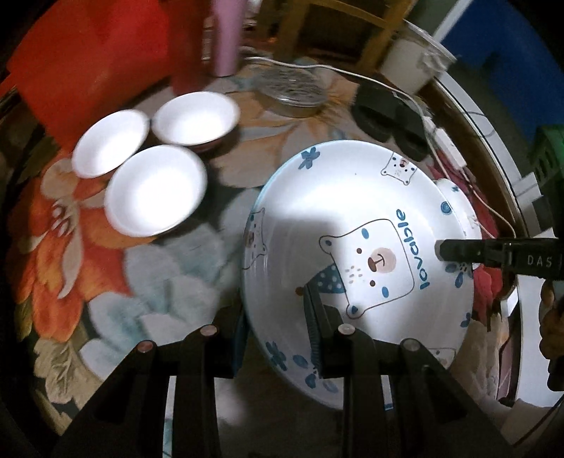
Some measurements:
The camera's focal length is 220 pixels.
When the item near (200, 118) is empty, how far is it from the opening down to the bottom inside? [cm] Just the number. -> 4
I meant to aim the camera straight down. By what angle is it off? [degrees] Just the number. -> 25
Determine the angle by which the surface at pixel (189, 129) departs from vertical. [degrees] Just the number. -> 68
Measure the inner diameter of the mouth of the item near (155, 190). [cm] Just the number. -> 10
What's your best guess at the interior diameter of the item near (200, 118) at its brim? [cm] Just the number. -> 10
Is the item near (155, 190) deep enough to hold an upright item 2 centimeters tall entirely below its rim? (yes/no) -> Yes.
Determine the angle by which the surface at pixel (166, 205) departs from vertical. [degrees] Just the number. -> 84
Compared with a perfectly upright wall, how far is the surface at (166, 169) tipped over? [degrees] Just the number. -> 41
